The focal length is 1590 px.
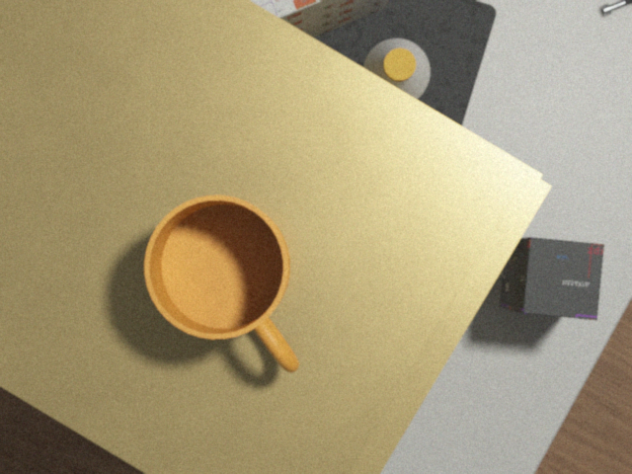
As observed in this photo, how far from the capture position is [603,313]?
5.508 feet

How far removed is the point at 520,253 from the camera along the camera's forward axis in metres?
1.544

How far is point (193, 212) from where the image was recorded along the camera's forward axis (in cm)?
102.1

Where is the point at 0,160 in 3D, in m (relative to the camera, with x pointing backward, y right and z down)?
(-1.025, -0.203, -0.049)

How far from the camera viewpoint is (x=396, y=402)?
40.27 inches

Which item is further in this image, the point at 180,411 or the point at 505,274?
the point at 505,274

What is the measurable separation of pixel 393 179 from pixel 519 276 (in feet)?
1.754

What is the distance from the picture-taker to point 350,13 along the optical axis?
1612mm

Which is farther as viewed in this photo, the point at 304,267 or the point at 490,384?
the point at 490,384

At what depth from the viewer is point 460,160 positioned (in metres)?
1.025

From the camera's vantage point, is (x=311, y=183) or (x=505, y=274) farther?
(x=505, y=274)

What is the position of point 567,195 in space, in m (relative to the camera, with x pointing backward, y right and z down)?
(-1.680, 0.265, -0.044)

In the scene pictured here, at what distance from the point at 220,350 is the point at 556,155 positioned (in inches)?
29.38

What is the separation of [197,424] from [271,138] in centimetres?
19.0

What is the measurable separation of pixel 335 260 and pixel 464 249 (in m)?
0.084

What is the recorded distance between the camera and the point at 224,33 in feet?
3.367

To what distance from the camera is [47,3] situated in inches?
40.42
